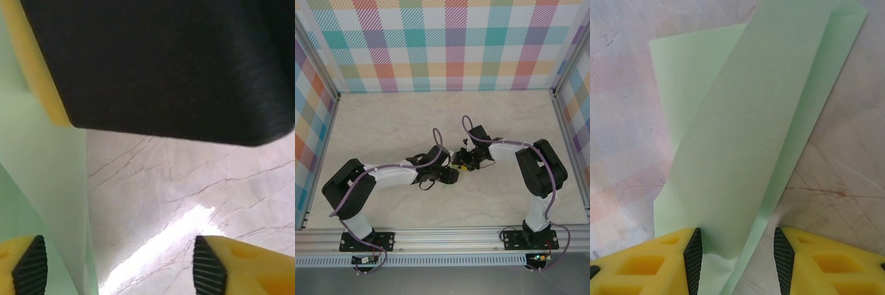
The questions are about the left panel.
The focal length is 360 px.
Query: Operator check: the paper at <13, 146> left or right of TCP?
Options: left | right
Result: left
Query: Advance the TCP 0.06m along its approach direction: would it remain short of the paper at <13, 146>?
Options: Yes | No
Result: No
